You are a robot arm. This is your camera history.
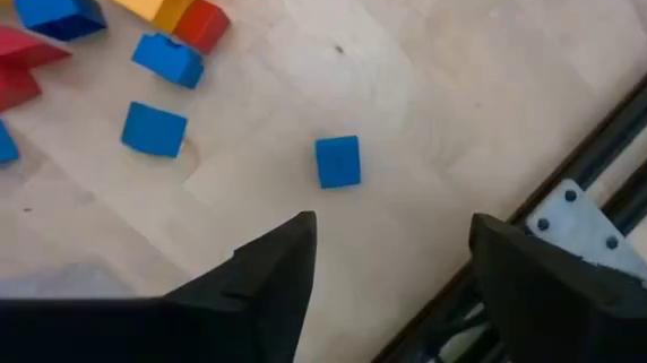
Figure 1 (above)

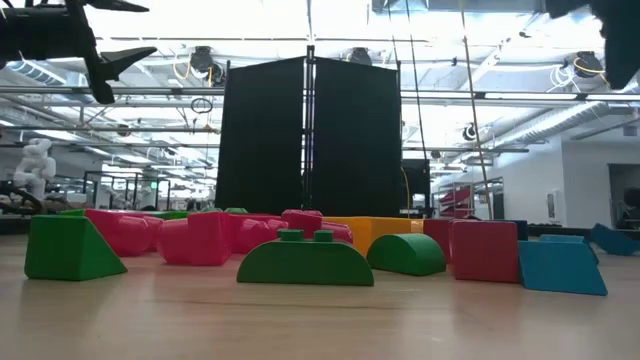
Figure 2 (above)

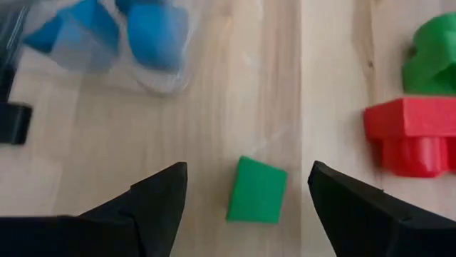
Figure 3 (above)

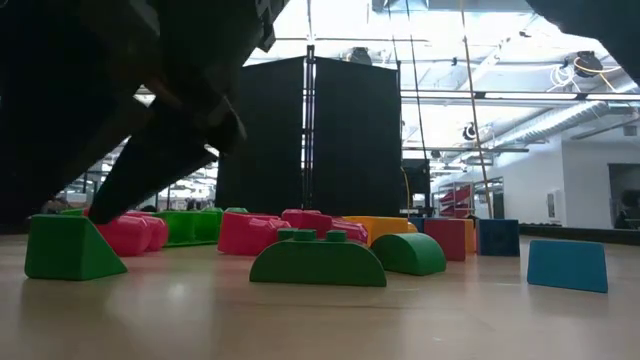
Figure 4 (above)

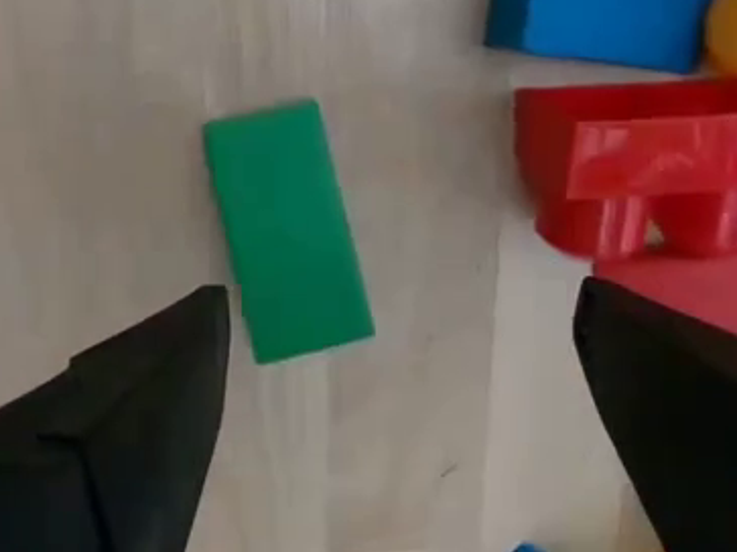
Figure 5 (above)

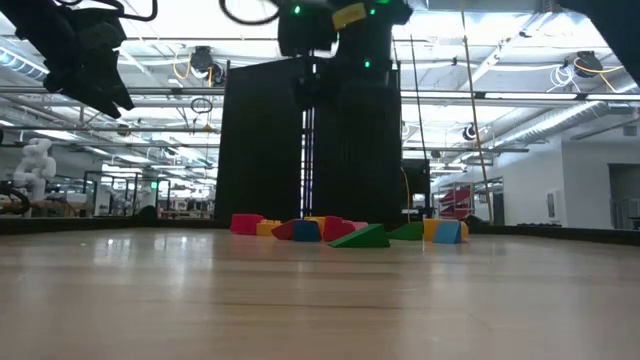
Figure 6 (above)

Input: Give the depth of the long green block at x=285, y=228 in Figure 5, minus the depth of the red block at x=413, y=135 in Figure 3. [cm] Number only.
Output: 4.8
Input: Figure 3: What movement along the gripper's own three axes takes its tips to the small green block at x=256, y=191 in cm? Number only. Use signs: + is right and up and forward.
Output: 0.4, -1.6, 0.5
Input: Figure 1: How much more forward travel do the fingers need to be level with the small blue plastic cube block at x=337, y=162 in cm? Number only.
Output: 16.6
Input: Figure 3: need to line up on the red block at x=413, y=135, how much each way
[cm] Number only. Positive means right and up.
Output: 7.4, 1.6
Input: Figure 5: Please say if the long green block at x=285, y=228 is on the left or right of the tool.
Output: left
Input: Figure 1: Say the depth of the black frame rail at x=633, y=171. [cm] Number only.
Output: 31.1
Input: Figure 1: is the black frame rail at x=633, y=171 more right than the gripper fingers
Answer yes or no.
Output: Yes.
